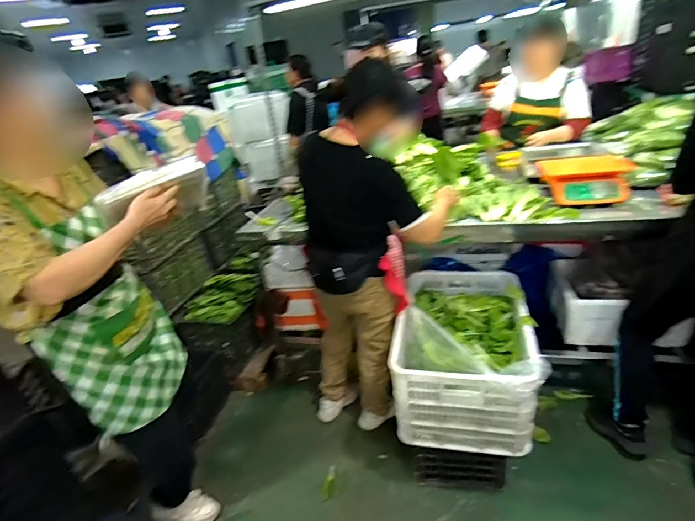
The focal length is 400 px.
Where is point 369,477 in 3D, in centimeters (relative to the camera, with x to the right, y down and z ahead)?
(8.6, 84.4, 154.1)

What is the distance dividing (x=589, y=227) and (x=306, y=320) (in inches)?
50.12

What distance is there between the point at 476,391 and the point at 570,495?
566mm

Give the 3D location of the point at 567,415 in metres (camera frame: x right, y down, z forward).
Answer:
(0.886, 0.623, 1.595)

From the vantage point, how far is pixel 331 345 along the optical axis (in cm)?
173.4

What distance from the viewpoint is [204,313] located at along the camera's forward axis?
1.953m

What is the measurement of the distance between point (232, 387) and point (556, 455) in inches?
55.57

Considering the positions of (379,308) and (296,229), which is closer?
(379,308)

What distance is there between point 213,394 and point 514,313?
1.389 metres

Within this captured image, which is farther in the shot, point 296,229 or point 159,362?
point 296,229

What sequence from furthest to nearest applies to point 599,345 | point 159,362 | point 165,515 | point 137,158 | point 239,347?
point 239,347 → point 137,158 → point 599,345 → point 165,515 → point 159,362

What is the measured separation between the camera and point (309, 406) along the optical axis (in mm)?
1772

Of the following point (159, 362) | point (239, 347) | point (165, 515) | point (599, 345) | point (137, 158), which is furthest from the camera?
point (239, 347)

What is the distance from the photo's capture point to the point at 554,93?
2.143 m

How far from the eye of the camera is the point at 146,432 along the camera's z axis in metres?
1.385

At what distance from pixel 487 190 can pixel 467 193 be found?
0.262 ft

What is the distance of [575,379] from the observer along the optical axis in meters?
1.812

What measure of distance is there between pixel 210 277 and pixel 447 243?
1327 millimetres

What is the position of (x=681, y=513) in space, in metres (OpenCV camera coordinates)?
(1.124, 0.852, 1.333)

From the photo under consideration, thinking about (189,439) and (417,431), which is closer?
(417,431)

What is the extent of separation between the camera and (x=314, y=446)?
5.530 feet

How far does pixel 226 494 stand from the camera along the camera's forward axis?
155.7cm

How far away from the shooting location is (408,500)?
1431 mm
